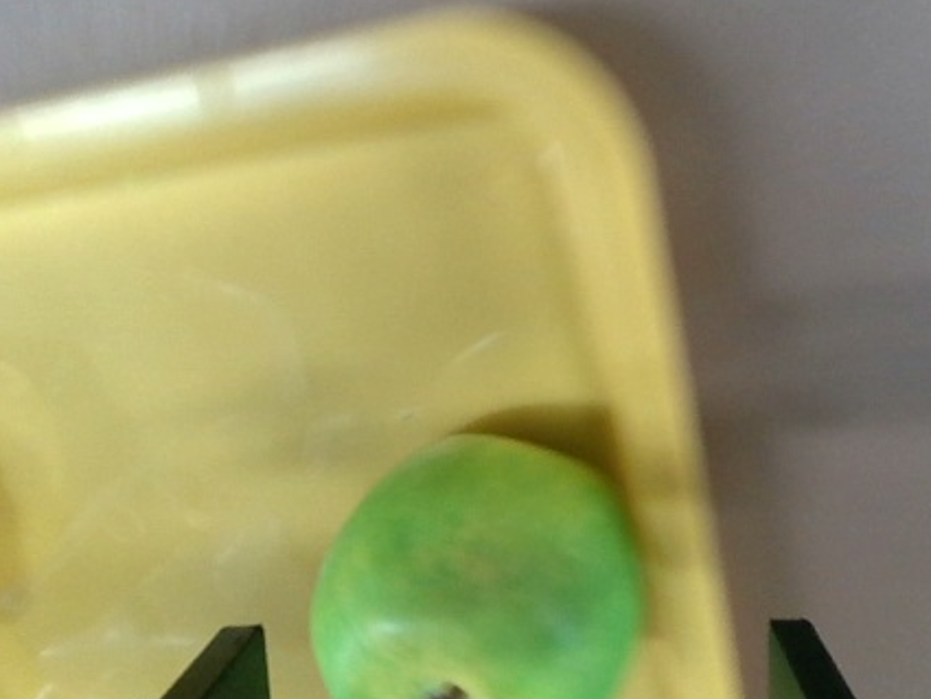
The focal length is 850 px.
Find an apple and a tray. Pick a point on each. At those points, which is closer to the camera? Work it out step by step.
Apple: at (478, 614), depth ≈ 17.6 cm
Tray: at (198, 305), depth ≈ 23.0 cm
Depths: 17.6 < 23.0
Answer: apple
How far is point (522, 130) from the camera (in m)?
0.188
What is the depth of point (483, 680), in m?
0.176
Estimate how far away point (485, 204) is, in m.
0.199
